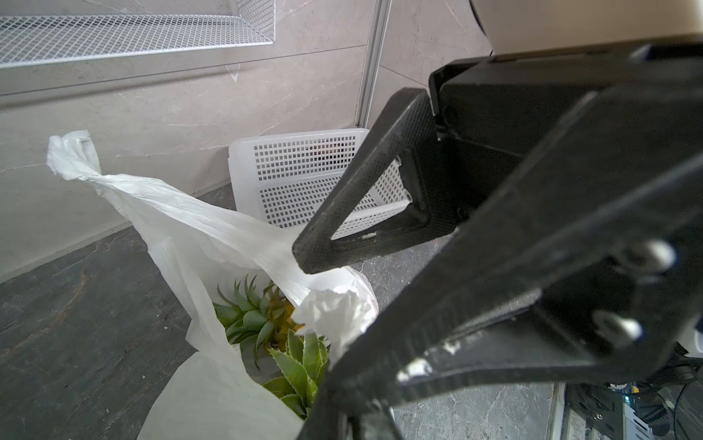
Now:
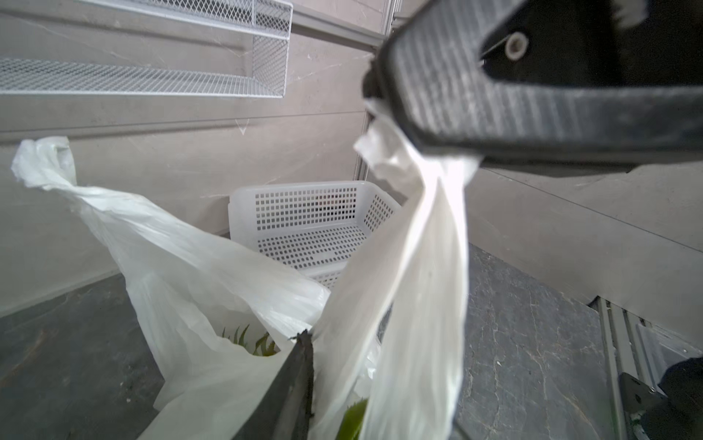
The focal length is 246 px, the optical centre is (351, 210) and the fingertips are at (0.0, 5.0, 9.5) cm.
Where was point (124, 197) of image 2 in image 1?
[147, 181]
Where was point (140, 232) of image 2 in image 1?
[164, 210]
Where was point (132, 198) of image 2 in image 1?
[153, 182]
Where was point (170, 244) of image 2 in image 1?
[190, 219]
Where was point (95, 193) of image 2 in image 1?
[122, 179]
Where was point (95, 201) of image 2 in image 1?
[123, 186]
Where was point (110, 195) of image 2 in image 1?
[135, 180]
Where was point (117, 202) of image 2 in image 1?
[143, 186]
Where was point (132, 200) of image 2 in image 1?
[154, 183]
